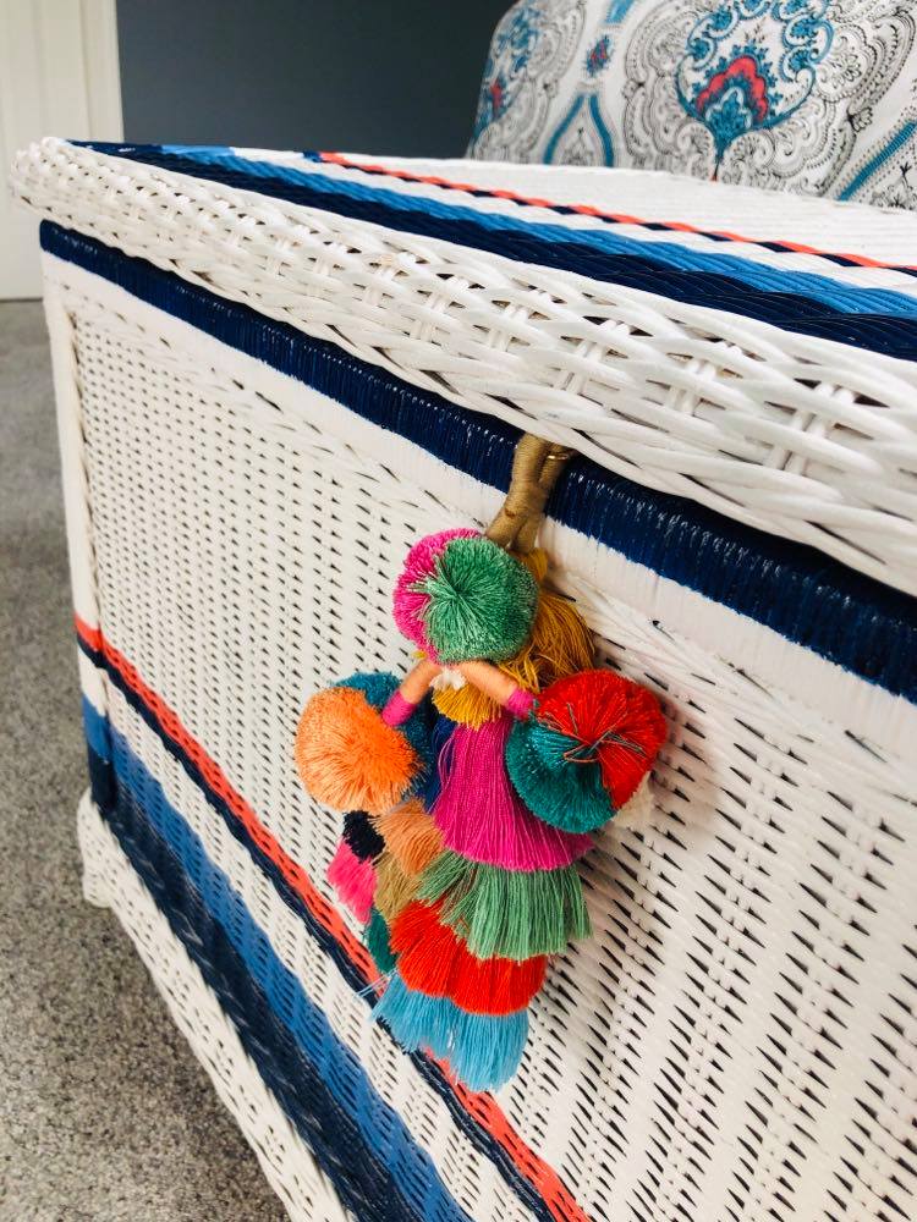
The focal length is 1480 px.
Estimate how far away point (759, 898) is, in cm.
47.3
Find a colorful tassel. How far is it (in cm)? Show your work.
Position in the image: (477, 796)
Endpoints: (452, 1069), (521, 468)
Size in the image = sqrt((521 - 452)^2 + (1069 - 468)^2) = 605 px
Physical size: about 20.8 cm
Distance from the camera = focal length * physical size / size in the image = 1480 * 20.8 / 605 = 50.9 cm
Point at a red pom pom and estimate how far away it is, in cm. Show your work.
Position in the image: (607, 726)
Endpoints: (560, 680), (648, 770)
Size in the image = sqrt((648 - 560)^2 + (770 - 680)^2) = 126 px
Physical size: about 4.0 cm
Distance from the camera = focal length * physical size / size in the image = 1480 * 4.0 / 126 = 47.0 cm
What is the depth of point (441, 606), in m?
0.490
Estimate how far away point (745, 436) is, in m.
0.422
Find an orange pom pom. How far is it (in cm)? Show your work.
Position in the image: (352, 753)
Endpoints: (308, 703), (395, 803)
Size in the image = sqrt((395 - 308)^2 + (803 - 703)^2) = 133 px
Physical size: about 4.7 cm
Distance from the camera = focal length * physical size / size in the image = 1480 * 4.7 / 133 = 52.3 cm
